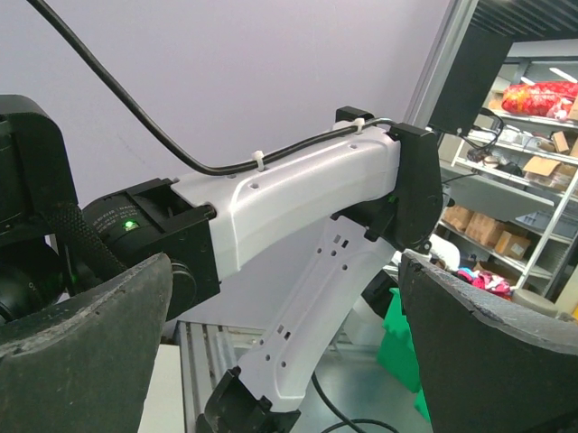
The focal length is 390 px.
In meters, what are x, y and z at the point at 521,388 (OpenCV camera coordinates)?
(0.043, 0.032, 0.071)

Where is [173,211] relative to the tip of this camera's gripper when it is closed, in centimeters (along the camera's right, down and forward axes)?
(-7.0, -2.1, 9.3)

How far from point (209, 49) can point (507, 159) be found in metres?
3.906

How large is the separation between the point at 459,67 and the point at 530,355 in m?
0.815

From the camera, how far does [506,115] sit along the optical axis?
3.839 metres

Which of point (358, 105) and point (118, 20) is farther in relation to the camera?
point (358, 105)

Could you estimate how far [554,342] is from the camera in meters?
0.067

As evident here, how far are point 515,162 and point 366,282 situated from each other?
394.0cm

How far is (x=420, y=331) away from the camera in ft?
0.412

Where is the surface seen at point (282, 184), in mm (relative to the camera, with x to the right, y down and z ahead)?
(-4, -21, 253)

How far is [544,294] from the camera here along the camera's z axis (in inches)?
134.85

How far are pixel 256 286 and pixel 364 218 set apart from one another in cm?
40.6

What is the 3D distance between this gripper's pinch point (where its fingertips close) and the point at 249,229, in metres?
0.097

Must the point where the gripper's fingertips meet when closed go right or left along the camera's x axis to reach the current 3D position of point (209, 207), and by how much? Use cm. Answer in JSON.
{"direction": "left", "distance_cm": 4.4}

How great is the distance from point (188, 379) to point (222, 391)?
0.208 metres

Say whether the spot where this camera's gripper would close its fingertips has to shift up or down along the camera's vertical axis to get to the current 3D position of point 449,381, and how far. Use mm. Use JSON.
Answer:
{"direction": "down", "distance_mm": 26}

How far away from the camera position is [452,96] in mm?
780

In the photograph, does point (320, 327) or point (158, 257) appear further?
point (320, 327)

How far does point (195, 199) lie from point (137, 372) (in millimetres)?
132

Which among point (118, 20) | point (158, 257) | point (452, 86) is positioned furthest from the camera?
point (452, 86)

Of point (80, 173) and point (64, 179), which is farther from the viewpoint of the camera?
point (80, 173)

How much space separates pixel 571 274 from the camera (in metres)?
3.344

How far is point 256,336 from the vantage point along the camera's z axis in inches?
28.53

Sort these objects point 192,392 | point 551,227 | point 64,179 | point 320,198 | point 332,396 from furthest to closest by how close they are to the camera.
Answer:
1. point 551,227
2. point 332,396
3. point 192,392
4. point 320,198
5. point 64,179

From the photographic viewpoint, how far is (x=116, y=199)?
0.237m

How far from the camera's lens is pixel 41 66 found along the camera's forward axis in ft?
1.651

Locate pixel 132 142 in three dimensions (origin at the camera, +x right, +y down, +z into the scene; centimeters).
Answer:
(-23.1, -11.0, 56.9)
